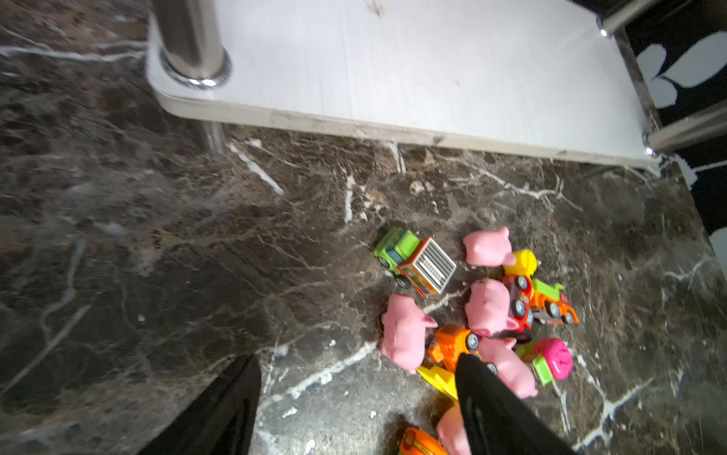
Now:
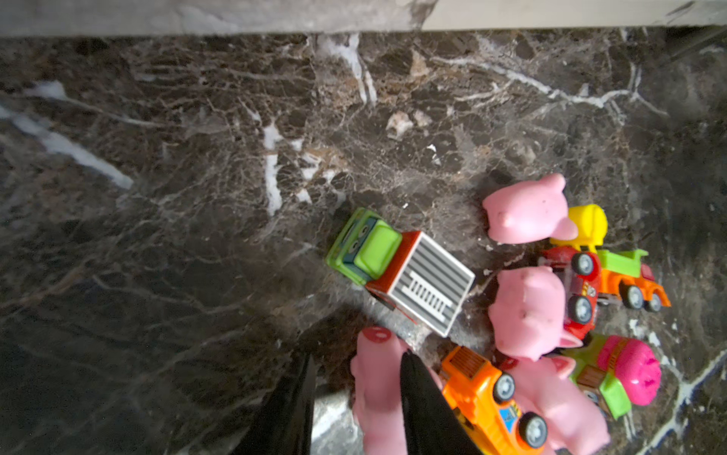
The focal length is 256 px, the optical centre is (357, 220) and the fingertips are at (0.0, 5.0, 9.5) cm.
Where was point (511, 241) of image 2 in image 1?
[478, 263]
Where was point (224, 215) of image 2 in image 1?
[323, 217]
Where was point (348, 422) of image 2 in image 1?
[376, 357]
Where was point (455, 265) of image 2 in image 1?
[446, 258]
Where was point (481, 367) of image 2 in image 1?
[458, 329]
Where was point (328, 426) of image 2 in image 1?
[364, 355]
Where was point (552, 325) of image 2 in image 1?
[501, 310]
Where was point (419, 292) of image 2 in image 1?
[428, 266]
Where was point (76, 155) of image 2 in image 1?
[261, 174]
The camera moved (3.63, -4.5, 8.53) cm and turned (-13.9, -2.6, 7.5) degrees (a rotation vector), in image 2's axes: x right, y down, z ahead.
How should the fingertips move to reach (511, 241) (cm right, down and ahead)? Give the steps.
In image 1: (478, 263)
Lens distortion: small, but non-square pixels can throw off triangulation
Depth ≈ 13.7 cm
Right of the camera = (x − centre x) × depth ÷ focal length = (511 − 357) × 13.7 ÷ 256 = 8.2 cm
Down from the camera = (y − centre y) × depth ÷ focal length = (241 − 220) × 13.7 ÷ 256 = 1.1 cm
From the fingertips = (right, down, depth) − fingertips = (8.2, 1.1, 13.7) − (0.0, 5.0, 9.5) = (8.2, -3.9, 4.2) cm
Between the fingers? no
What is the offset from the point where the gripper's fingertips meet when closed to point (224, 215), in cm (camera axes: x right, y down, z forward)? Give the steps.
In image 1: (323, 217)
Lens distortion: small
Corrected for the turn = (323, 217) rotated by (13.9, 2.6, -7.5) degrees = (330, 158)
Shift in x = 330 − 224 = 106 px
Pixels from centre = 330 − 357 = -27 px
Depth = (focal length × move right − pixels from centre × move ahead) ÷ shift = (256 × 3.63 − (-27) × 8.53) ÷ 106 = (929.28 − (-230.31)) ÷ 106 = 1159.59 ÷ 106 = 10.9 cm
Right of the camera = (x − centre x) × depth ÷ focal length = (224 − 357) × 10.9 ÷ 256 = -5.7 cm
Down from the camera = (y − centre y) × depth ÷ focal length = (215 − 220) × 10.9 ÷ 256 = -0.2 cm
From the fingertips = (right, down, depth) − fingertips = (-5.7, -0.2, 10.9) − (0.0, 5.0, 9.5) = (-5.7, -5.2, 1.4) cm
Between the fingers? no
